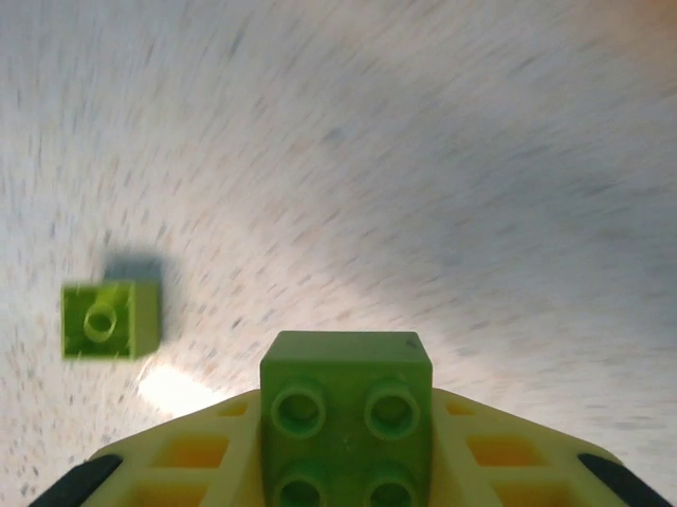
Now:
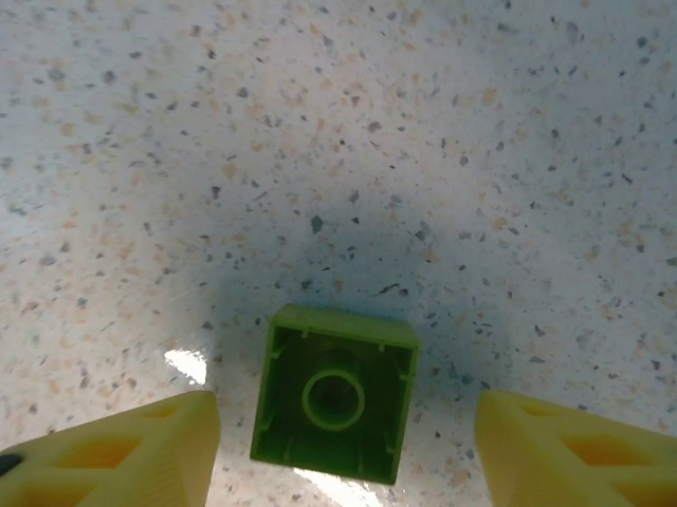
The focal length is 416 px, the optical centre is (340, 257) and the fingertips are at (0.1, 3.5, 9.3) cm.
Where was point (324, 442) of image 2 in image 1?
[101, 349]
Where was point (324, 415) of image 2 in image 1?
[98, 334]
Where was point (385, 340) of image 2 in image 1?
[116, 288]
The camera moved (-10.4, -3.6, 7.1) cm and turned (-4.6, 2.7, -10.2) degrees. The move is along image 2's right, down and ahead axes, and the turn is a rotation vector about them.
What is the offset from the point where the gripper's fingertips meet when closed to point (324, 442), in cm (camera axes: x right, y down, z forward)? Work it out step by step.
In image 1: (101, 349)
Lens distortion: small
With the camera's turn undone = (101, 349) rotated by (4.6, -2.7, 10.2) degrees = (67, 271)
Disparity in x = 67 - 324 = -257 px
Pixels from centre = 67 - 340 = -273 px
Depth = (focal length × move right - pixels from centre × move ahead) / disparity = (416 × (-10.4) - (-273) × 7.1) / (-257) = (-4326.4 - (-1938.3)) / (-257) = -2388.1 / (-257) = 9.3 cm
Right of the camera = (x - centre x) × depth / focal length = (324 - 340) × 9.3 / 416 = -0.4 cm
Down from the camera = (y - centre y) × depth / focal length = (442 - 257) × 9.3 / 416 = 4.1 cm
Offset = (right, down, depth) - fingertips = (-0.4, 4.1, 9.3) - (0.1, 3.5, 9.3) = (-0.5, 0.6, 0.0) cm
Would closing now pinch that exact spot? yes
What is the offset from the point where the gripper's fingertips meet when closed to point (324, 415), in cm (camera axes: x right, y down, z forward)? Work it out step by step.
In image 1: (98, 334)
Lens distortion: small
With the camera's turn undone = (98, 334) rotated by (4.6, -2.7, 10.2) degrees = (66, 255)
Disparity in x = 66 - 324 = -258 px
Pixels from centre = 66 - 340 = -274 px
Depth = (focal length × move right - pixels from centre × move ahead) / disparity = (416 × (-10.4) - (-274) × 7.1) / (-258) = (-4326.4 - (-1945.4)) / (-258) = -2381 / (-258) = 9.2 cm
Right of the camera = (x - centre x) × depth / focal length = (324 - 340) × 9.2 / 416 = -0.4 cm
Down from the camera = (y - centre y) × depth / focal length = (415 - 257) × 9.2 / 416 = 3.5 cm
Offset = (right, down, depth) - fingertips = (-0.4, 3.5, 9.2) - (0.1, 3.5, 9.3) = (-0.5, 0.0, -0.1) cm
Would closing now pinch that exact spot? yes
